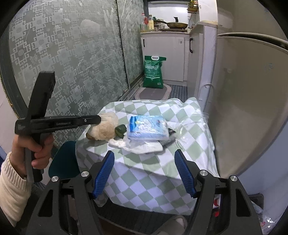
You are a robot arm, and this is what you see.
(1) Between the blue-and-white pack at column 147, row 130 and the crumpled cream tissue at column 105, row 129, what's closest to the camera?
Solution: Between the blue-and-white pack at column 147, row 130 and the crumpled cream tissue at column 105, row 129, the one more in the foreground is the blue-and-white pack.
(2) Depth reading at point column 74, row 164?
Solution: The distance between the lens and point column 74, row 164 is 50.0cm.
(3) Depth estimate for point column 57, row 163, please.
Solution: The z-distance from the camera to point column 57, row 163 is 38.0cm.
